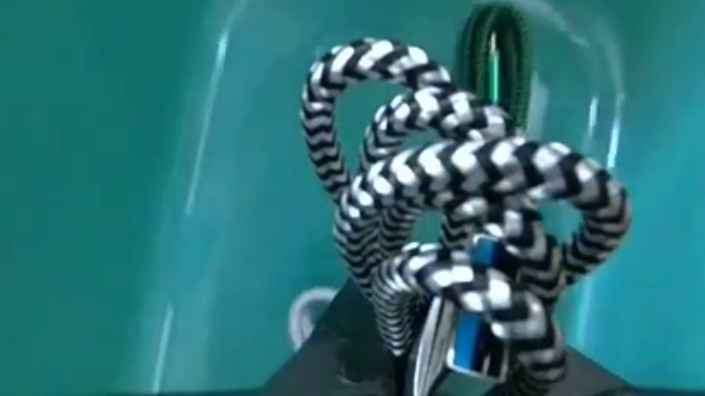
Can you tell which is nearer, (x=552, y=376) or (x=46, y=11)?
(x=552, y=376)

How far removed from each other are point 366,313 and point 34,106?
12.6cm

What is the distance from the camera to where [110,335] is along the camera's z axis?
0.191m

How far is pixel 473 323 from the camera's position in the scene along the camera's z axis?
6.2 cm

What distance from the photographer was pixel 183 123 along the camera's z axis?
19.9 centimetres

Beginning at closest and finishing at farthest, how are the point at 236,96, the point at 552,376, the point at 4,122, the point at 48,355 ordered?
the point at 552,376 → the point at 4,122 → the point at 48,355 → the point at 236,96

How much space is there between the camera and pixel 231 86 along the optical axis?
198 millimetres

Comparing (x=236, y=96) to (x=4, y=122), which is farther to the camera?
(x=236, y=96)

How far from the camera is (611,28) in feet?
0.588

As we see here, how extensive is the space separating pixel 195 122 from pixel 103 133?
0.032 m

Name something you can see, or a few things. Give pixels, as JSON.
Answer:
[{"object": "black-and-white braided cable", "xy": [458, 221]}, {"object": "green cable", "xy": [497, 48]}]

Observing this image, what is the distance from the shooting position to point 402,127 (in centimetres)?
7.5

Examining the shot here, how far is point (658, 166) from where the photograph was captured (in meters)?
0.165

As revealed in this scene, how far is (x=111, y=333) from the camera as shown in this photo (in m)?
0.191

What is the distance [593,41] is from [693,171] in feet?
0.190

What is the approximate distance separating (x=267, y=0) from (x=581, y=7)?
0.108m

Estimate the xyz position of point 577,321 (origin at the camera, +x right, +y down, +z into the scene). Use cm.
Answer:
(7.6, 4.2, 18.4)

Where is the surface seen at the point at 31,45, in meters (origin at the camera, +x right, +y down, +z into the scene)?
(-0.087, -0.042, 0.153)
